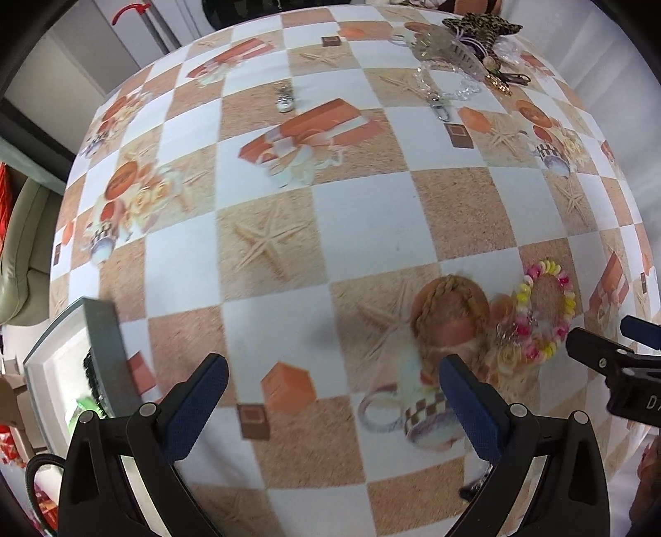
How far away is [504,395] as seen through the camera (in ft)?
0.410

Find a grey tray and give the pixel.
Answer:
(101, 350)

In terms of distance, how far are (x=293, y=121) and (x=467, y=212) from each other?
140 millimetres

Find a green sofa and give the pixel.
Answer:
[20, 248]

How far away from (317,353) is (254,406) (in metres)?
0.051

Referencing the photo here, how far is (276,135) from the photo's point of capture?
0.160 metres

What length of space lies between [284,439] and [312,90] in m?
0.256

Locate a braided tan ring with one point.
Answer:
[453,313]

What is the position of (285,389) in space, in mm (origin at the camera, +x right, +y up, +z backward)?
(-27, -60, -133)

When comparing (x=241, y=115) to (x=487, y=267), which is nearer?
(x=487, y=267)

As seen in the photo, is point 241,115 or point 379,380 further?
point 241,115

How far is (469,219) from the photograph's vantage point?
5.68 inches

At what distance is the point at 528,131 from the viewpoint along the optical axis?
0.156 meters

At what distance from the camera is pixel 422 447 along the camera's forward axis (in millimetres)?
123

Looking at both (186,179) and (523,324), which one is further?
(186,179)

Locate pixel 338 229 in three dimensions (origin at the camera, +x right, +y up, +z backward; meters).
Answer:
(0.003, 0.031, -0.147)

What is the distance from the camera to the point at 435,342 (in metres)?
0.134

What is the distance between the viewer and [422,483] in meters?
0.118

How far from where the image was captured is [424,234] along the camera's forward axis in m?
0.144

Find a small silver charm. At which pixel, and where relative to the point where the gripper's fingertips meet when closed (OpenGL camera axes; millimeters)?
(285, 101), offset (-38, 178, -32)

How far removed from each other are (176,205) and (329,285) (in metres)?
0.128
